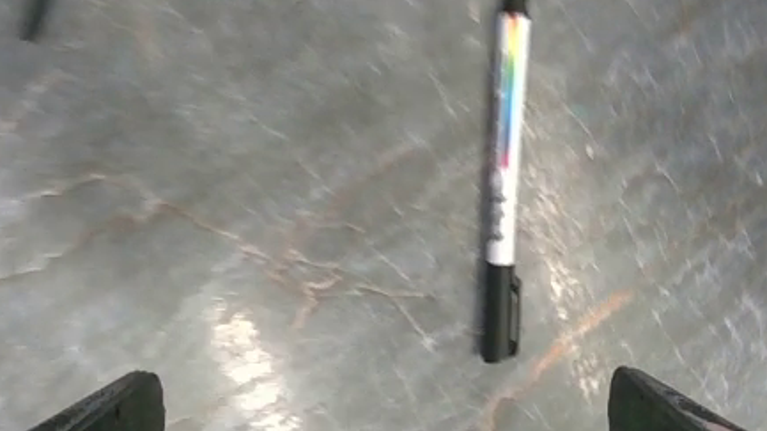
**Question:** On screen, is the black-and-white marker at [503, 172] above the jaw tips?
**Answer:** yes

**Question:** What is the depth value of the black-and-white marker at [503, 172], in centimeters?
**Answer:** 29.9

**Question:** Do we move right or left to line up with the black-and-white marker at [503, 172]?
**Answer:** right

